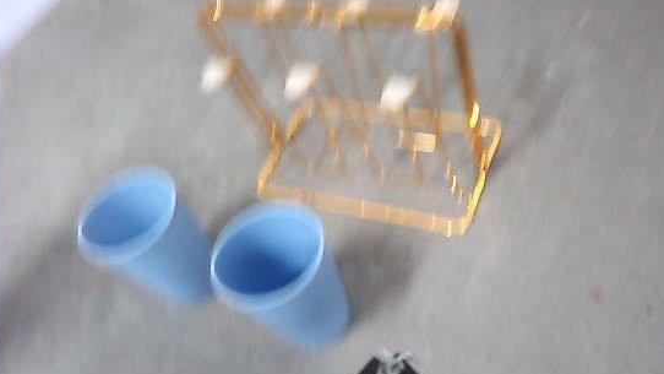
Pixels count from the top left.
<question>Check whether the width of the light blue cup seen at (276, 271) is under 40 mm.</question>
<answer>nope</answer>
